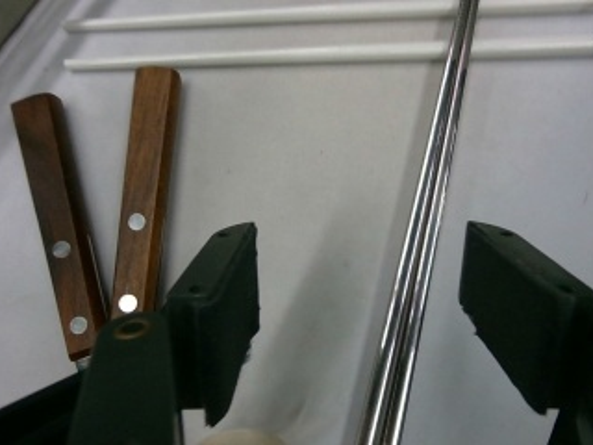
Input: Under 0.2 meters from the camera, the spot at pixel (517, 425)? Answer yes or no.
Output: yes
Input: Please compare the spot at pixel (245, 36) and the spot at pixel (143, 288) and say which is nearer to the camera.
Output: The spot at pixel (143, 288) sits closer.
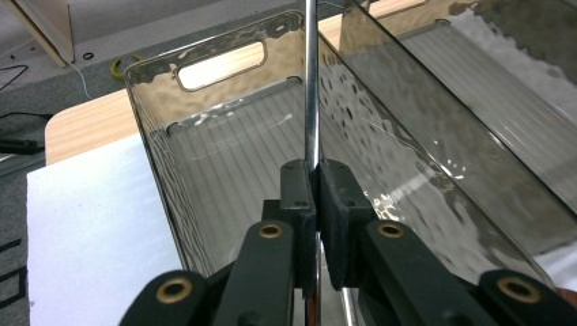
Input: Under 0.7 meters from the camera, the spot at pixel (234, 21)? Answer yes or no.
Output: no
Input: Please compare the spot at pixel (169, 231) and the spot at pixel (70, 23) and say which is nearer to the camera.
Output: The spot at pixel (169, 231) sits closer.
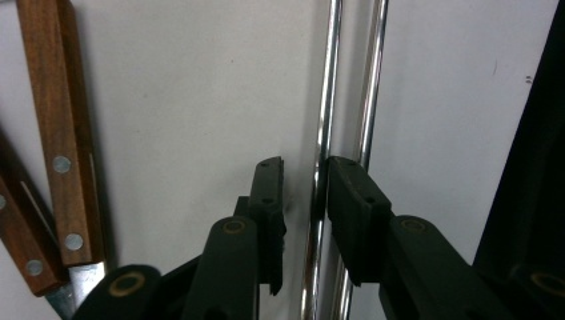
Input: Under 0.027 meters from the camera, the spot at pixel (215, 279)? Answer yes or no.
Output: no
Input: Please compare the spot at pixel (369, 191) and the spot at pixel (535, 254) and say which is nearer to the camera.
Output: The spot at pixel (369, 191) sits closer.
